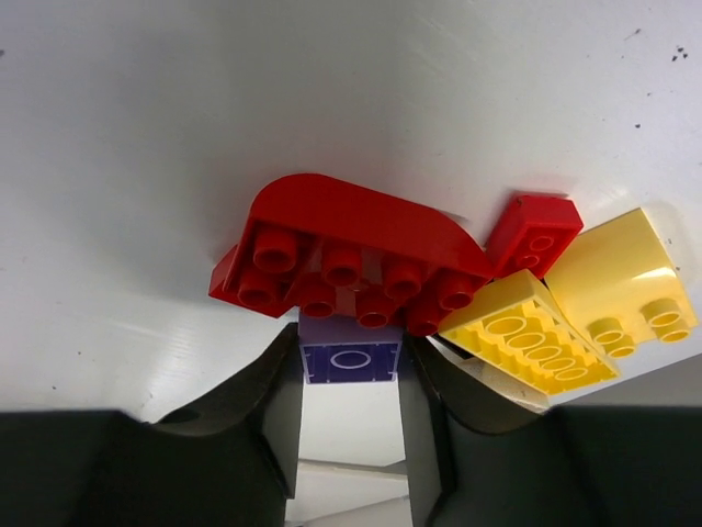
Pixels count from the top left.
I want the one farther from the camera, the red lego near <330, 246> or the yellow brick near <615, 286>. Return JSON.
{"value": "yellow brick"}

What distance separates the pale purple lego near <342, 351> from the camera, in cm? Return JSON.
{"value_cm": 13.3}

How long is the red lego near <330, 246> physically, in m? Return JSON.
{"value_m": 0.059}

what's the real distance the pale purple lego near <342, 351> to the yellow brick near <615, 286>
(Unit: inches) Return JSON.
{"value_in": 3.2}

